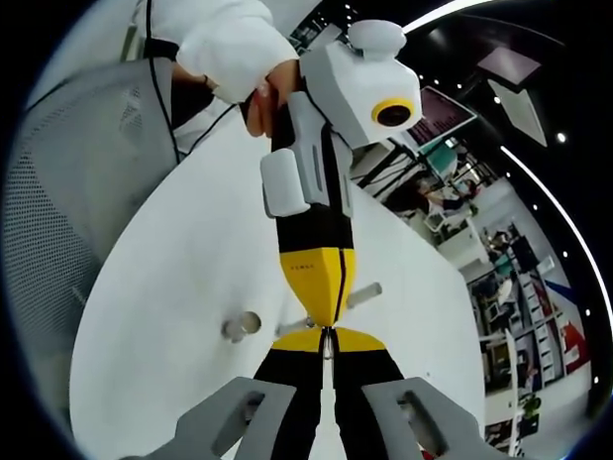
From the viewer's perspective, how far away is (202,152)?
314mm

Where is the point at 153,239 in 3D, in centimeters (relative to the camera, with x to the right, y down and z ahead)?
(-18.0, 0.9, 19.8)

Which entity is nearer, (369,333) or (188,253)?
(188,253)

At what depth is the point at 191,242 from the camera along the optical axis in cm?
22.8

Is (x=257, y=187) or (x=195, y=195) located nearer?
(x=195, y=195)

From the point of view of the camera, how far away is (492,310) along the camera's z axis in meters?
2.552

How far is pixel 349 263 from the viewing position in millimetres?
129

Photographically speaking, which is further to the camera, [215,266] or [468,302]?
[468,302]

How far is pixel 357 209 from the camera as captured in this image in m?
0.504

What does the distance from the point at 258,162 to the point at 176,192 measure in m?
0.182

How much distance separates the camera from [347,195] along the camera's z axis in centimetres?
14.7

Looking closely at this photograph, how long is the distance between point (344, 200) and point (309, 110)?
64mm

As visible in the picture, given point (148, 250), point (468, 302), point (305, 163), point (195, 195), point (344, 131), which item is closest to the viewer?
point (305, 163)

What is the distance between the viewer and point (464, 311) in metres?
0.642

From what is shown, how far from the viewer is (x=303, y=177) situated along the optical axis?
0.313 ft

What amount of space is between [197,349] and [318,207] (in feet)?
0.613

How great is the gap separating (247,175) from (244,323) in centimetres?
26.3

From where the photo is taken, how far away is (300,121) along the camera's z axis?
9.6 centimetres

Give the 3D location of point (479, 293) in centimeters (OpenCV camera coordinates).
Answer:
(331.8, 121.5, 288.6)

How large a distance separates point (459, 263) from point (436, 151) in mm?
2229

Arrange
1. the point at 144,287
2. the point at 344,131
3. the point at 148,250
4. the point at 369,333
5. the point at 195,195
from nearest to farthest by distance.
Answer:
the point at 344,131
the point at 144,287
the point at 148,250
the point at 195,195
the point at 369,333

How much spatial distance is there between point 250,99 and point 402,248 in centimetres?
54.0

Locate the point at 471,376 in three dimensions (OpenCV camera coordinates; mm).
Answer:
(585, 524, 432)
